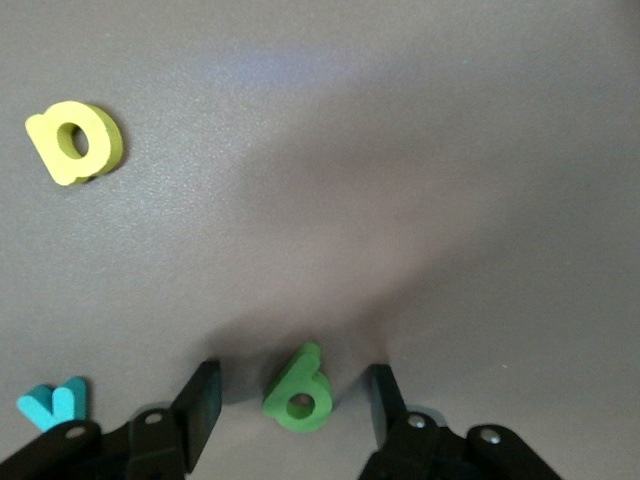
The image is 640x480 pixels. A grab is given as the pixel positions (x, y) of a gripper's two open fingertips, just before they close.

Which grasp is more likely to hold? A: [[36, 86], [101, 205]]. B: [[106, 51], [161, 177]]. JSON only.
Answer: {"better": "A", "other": "slips"}

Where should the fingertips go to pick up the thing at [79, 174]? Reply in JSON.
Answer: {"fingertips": [[25, 168], [145, 114]]}

